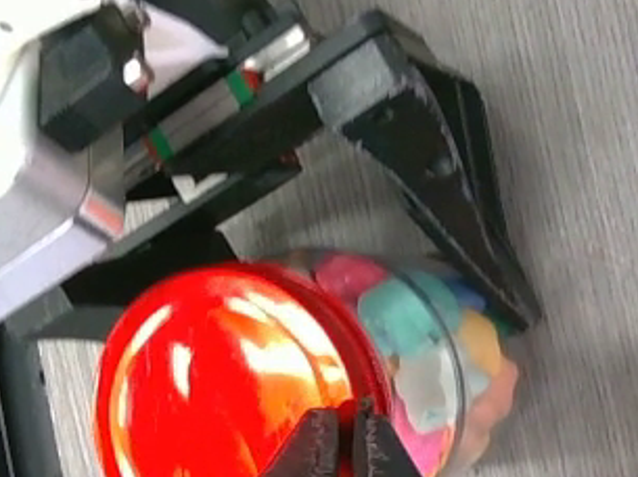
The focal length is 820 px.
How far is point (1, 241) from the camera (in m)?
0.137
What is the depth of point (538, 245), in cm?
26.7
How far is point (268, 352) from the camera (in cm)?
15.5
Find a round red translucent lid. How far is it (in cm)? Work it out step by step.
Pixel: (220, 358)
Edges: (99, 454), (339, 305)
Size in the image = √((339 − 99)² + (454 − 305)²) = 282 px
True size ≈ 5.9 cm
Distance = focal length × true size / size in the image = 820 × 5.9 / 282 = 17.2 cm
